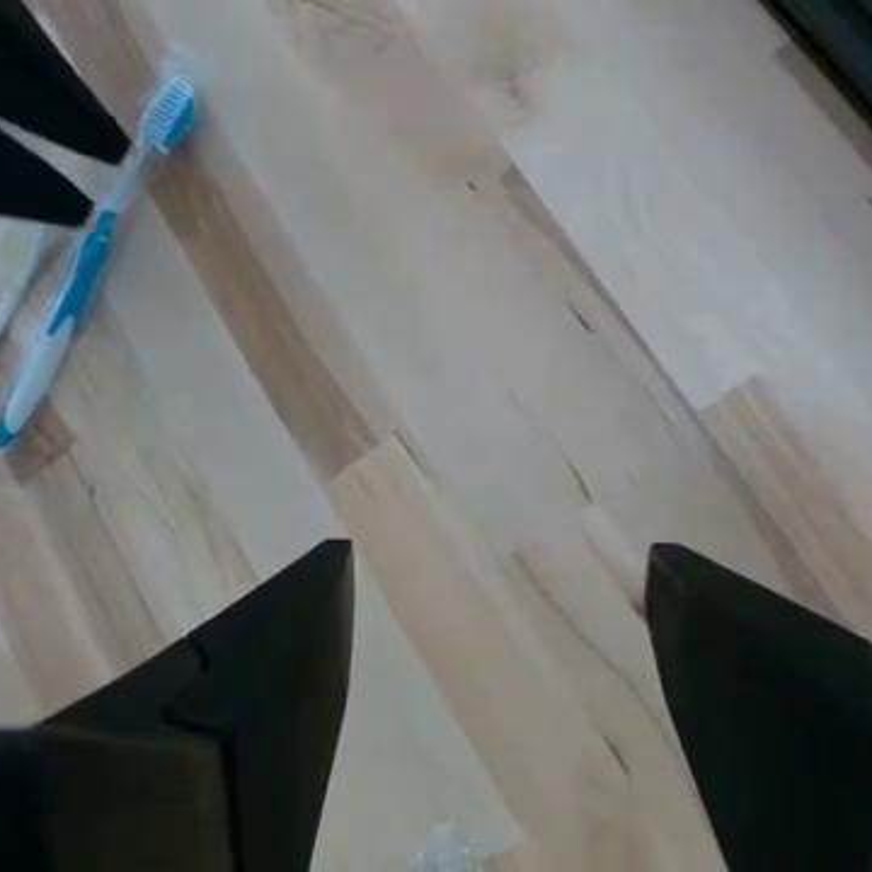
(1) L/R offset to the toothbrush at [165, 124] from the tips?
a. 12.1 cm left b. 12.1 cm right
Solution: a. 12.1 cm left
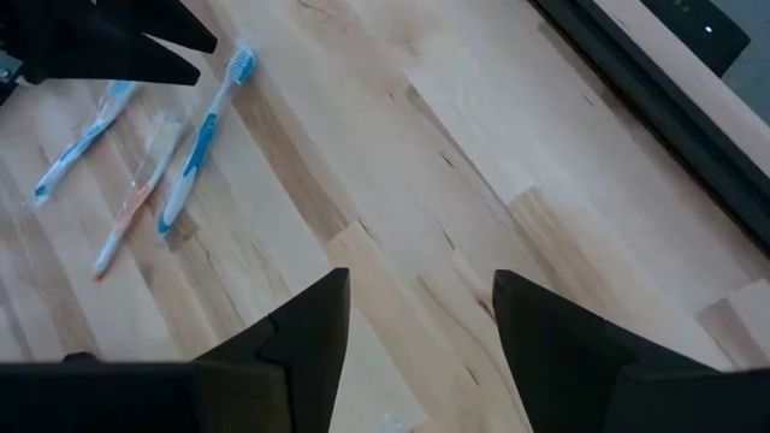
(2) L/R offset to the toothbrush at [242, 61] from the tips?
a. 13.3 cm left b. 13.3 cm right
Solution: a. 13.3 cm left
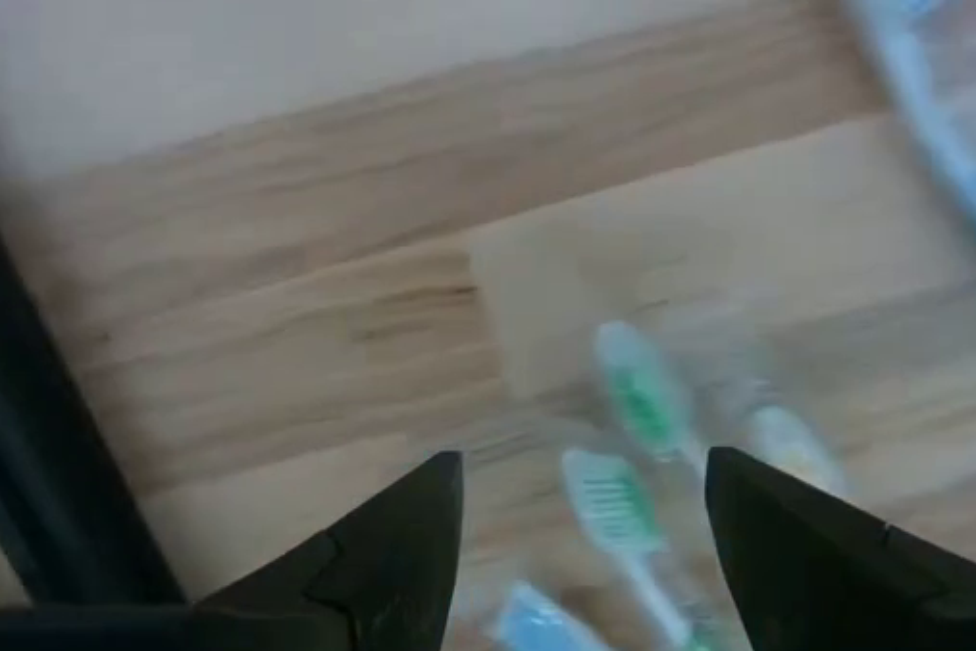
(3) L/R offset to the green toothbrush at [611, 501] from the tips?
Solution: 0.9 cm right
